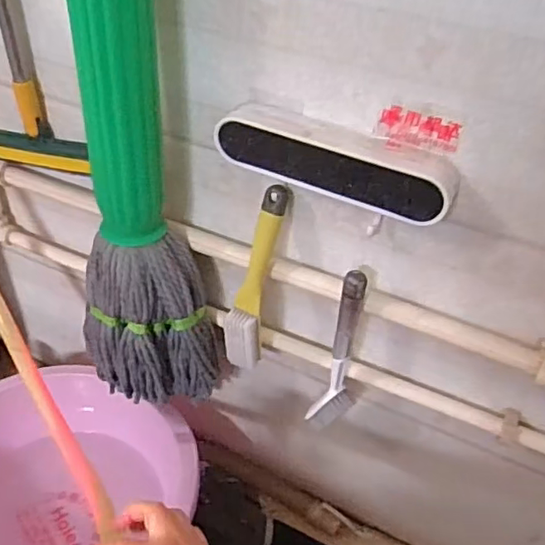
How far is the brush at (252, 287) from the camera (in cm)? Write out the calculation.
Edges: (271, 185), (236, 367)
Physical size across the view ≈ 20.6 cm
Size in the image = √((271 − 236)² + (367 − 185)²) = 185 px
Focal length ≈ 580 px
Distance from the camera = focal length × physical size ÷ size in the image = 580 × 20.6 ÷ 185 = 64.6 cm
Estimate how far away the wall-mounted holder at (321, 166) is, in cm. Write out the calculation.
Edges: (213, 129), (455, 197)
Physical size across the view ≈ 23.5 cm
Size in the image = √((455 − 213)² + (197 − 129)²) = 251 px
Distance from the camera = focal length × physical size ÷ size in the image = 580 × 23.5 ÷ 251 = 54.3 cm
